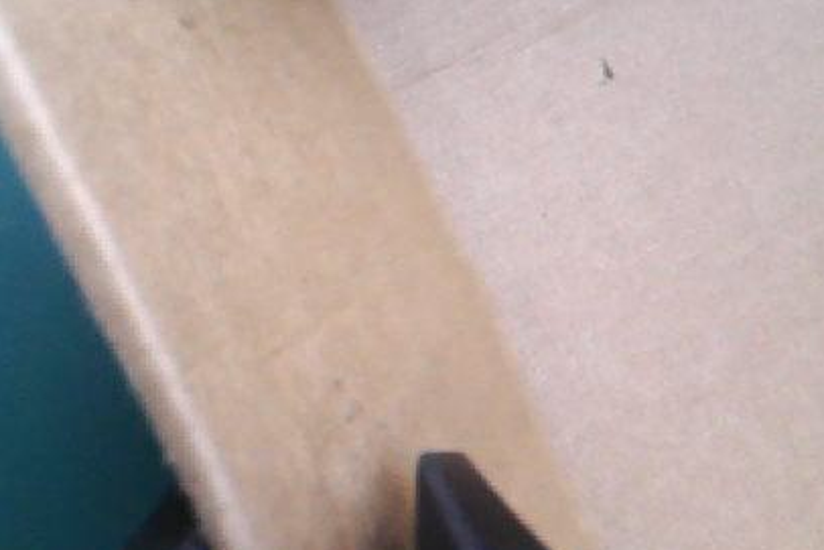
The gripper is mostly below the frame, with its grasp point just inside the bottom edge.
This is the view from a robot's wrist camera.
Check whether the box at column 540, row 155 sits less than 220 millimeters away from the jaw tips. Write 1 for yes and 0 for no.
1
